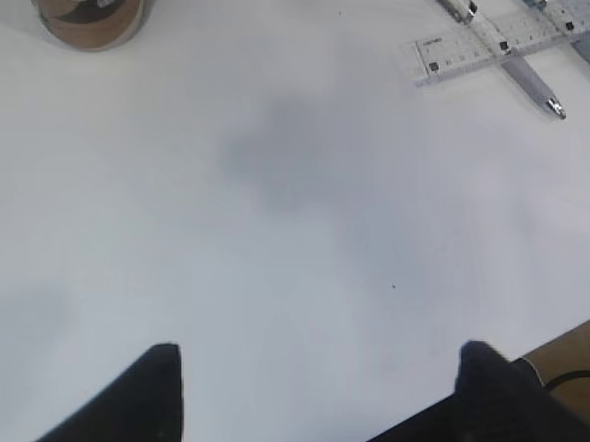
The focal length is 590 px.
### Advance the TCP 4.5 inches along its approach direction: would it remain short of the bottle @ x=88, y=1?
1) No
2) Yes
2

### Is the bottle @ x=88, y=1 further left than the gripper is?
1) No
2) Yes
2

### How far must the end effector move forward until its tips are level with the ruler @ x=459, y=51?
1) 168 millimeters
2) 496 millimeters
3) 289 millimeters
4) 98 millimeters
3

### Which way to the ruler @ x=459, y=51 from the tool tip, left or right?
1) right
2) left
1

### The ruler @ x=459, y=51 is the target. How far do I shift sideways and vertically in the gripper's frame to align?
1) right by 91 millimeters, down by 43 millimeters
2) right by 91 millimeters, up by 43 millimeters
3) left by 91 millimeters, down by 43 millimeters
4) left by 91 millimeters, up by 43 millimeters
2

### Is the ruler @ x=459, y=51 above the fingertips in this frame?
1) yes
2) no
1

